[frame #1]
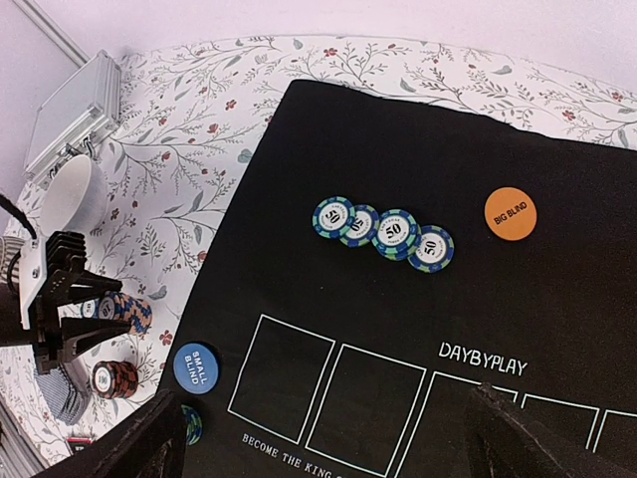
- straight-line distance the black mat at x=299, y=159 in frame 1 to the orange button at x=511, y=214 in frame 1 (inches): 8
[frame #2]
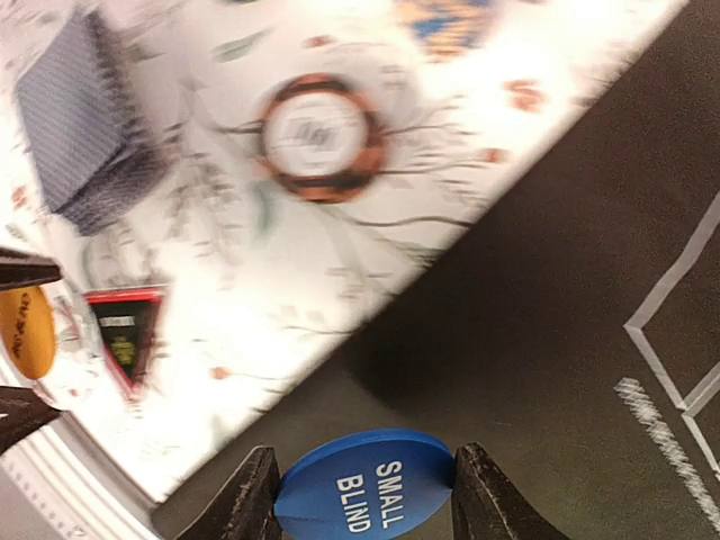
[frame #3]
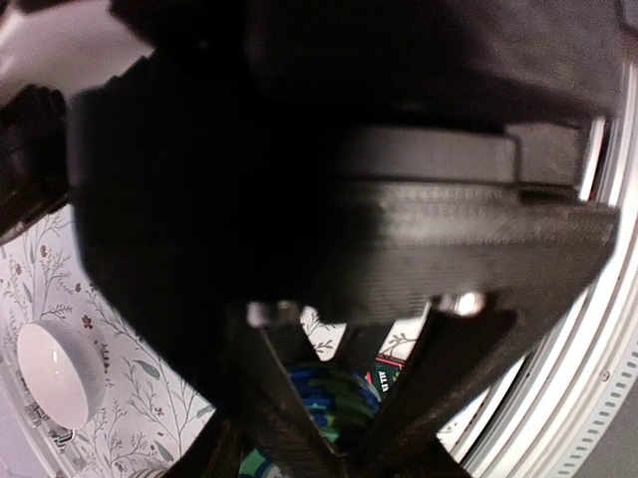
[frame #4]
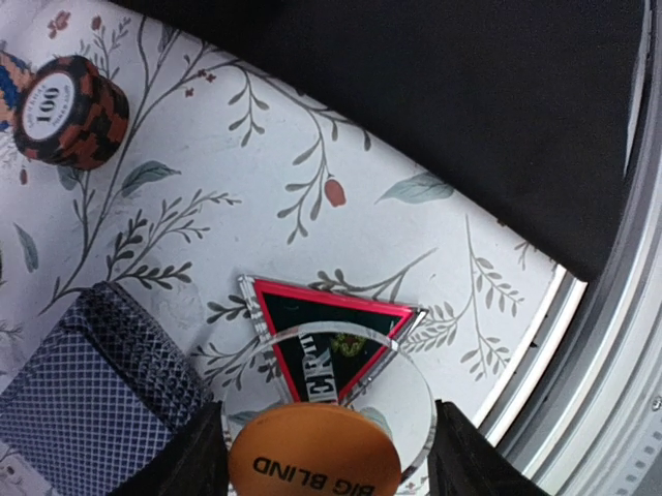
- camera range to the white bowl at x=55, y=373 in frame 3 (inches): 11
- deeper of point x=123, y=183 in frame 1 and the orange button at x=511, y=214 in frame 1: point x=123, y=183 in frame 1
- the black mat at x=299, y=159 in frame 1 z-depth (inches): 13
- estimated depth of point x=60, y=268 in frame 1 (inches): 7
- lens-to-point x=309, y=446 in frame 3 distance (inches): 2
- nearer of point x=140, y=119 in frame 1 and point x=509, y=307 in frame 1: point x=509, y=307 in frame 1
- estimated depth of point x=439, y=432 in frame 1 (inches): 9
